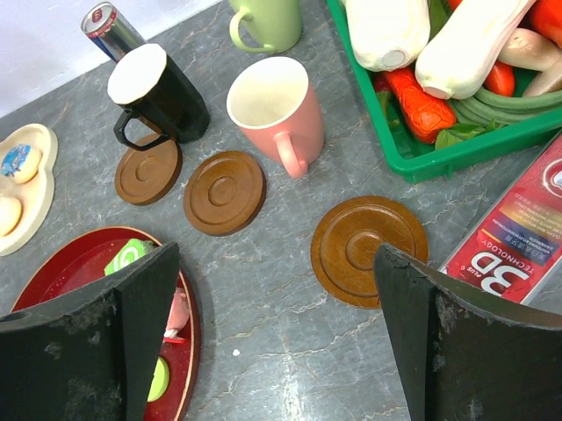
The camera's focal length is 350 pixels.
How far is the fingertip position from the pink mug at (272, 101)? 9.8 inches.
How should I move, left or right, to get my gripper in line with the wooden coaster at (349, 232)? Right.
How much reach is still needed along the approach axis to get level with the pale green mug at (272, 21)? 14.6 inches.
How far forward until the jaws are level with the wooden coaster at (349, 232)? 4.6 inches.
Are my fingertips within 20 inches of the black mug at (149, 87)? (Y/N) Y.
